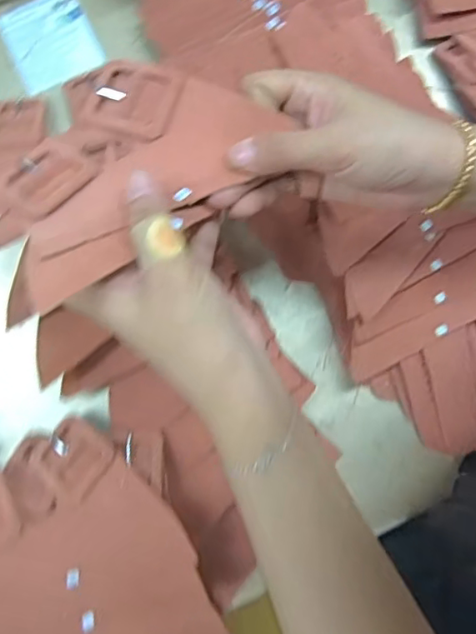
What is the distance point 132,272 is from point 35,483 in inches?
8.32

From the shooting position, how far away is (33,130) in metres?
0.442

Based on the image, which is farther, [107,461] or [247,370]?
[107,461]

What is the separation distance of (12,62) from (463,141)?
15.31 inches

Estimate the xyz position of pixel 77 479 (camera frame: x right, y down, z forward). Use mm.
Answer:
(-111, 105, 412)

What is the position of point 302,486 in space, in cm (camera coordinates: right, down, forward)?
(2.8, 7.3, 28.0)

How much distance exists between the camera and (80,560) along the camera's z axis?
40.2cm

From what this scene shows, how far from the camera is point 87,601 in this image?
409mm

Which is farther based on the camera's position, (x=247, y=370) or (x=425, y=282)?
(x=425, y=282)

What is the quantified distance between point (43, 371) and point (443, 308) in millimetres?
285

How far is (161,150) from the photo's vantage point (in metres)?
0.302

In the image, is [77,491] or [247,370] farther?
[77,491]

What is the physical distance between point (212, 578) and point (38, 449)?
15.2cm

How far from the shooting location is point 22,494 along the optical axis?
1.345 feet

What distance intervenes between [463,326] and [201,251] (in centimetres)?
21.7

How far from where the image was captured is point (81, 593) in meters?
0.406

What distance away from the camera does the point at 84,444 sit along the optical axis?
0.423 meters

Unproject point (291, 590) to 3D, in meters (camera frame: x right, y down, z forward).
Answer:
(0.023, 0.119, 0.287)

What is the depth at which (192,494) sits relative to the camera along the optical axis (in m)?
0.431

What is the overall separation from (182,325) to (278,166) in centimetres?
9.9

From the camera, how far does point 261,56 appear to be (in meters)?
0.411
